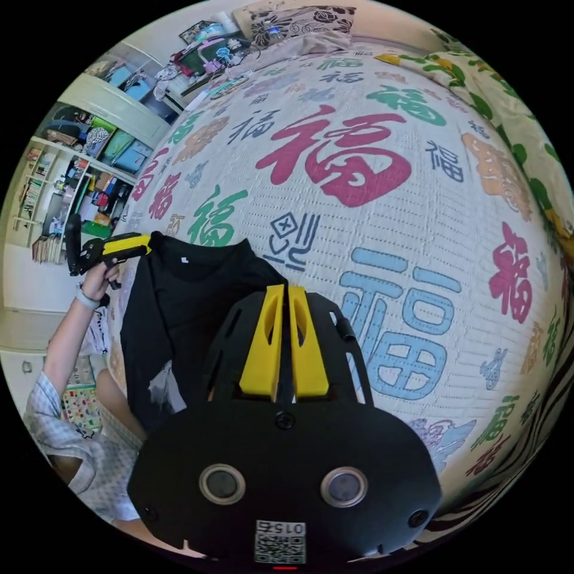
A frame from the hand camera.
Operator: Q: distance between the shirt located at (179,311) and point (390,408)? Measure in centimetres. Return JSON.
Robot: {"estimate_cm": 30.4}
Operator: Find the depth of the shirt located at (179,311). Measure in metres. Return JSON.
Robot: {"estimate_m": 0.227}
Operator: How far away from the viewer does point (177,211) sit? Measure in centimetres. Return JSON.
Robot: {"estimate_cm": 26.0}
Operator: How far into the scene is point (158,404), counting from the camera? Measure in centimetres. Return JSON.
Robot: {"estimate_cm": 26.0}
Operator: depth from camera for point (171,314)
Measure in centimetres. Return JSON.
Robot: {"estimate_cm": 23.4}
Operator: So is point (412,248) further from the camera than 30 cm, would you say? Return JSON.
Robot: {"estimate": false}
